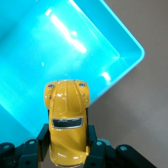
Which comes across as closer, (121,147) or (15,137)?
(121,147)

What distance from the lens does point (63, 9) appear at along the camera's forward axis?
30.4 centimetres

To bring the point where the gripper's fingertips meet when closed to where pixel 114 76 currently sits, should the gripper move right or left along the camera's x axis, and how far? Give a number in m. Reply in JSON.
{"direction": "right", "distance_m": 0.073}

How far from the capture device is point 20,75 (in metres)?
0.326

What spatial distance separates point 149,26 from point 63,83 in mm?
272

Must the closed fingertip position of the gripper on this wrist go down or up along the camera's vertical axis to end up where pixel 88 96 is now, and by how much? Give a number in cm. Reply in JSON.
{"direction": "up", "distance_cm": 5.1}

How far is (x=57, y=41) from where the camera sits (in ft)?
1.034

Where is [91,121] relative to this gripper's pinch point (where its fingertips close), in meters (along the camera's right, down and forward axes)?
(0.037, 0.032, 0.185)

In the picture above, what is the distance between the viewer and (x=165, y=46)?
1.055 feet

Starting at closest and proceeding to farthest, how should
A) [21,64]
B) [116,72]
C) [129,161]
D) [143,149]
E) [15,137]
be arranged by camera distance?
[129,161], [116,72], [15,137], [21,64], [143,149]

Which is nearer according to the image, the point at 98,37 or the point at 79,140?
the point at 79,140

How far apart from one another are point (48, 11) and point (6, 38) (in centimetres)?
11.7

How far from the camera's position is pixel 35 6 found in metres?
0.301

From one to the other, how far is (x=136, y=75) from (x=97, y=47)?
114 mm

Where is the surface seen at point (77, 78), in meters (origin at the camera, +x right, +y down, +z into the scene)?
(-0.017, -0.014, 0.330)

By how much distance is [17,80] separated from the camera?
1.078 feet

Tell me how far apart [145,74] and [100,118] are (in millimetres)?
154

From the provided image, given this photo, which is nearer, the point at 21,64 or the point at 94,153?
the point at 94,153

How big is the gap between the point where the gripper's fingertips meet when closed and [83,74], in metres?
0.188

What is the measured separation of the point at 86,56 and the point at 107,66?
5.5 centimetres

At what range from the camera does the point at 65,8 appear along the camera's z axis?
30.4 centimetres

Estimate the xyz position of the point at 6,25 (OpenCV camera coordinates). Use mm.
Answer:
(-165, -125, 281)

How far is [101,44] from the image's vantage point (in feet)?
1.046

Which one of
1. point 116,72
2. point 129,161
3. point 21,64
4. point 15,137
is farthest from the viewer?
point 21,64

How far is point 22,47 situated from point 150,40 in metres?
0.300

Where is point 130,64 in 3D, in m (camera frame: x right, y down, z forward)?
(0.078, -0.032, 0.234)

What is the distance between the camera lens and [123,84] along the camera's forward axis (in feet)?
1.096
